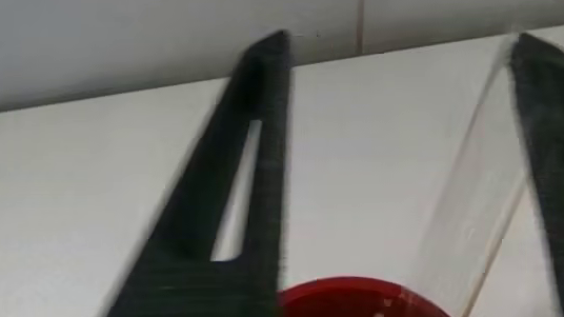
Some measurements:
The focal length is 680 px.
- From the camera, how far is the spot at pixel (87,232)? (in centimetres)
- Roughly 31.4 centimetres.
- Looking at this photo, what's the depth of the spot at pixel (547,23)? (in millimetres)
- Estimated at 357 millimetres.
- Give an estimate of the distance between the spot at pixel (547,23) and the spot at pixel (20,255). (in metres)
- Just about 0.287 metres.
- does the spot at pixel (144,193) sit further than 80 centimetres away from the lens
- no
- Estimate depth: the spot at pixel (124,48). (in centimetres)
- Approximately 33.0 centimetres.
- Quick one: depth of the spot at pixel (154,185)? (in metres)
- I'd say 0.322 metres.
